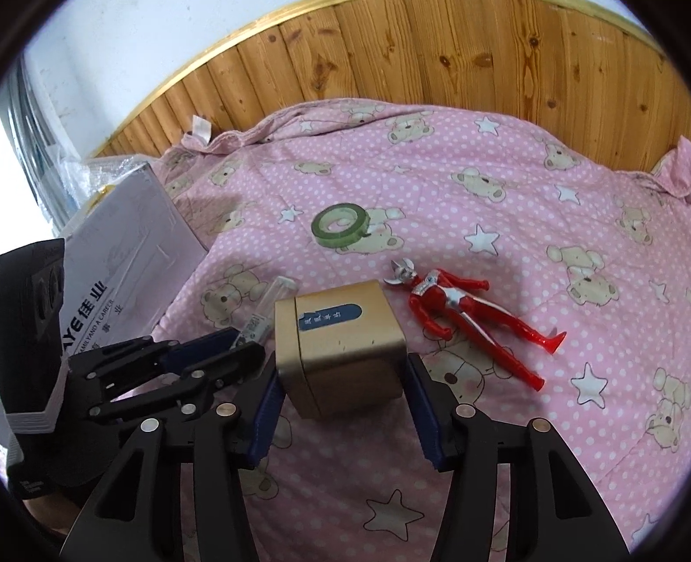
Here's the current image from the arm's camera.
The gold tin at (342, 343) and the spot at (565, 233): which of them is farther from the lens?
Of the gold tin at (342, 343) and the spot at (565, 233), the one sitting further away is the spot at (565, 233).
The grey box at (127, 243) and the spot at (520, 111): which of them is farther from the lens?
Of the grey box at (127, 243) and the spot at (520, 111), the one sitting further away is the spot at (520, 111).
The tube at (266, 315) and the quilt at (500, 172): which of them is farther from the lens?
Of the tube at (266, 315) and the quilt at (500, 172), the one sitting further away is the quilt.
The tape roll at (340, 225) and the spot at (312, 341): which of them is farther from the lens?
Of the tape roll at (340, 225) and the spot at (312, 341), the one sitting further away is the tape roll at (340, 225).
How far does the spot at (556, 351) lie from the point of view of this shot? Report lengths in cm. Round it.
The spot at (556, 351) appears at a camera distance of 12 cm.
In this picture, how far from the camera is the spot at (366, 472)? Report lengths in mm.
The depth of the spot at (366, 472) is 109 mm.
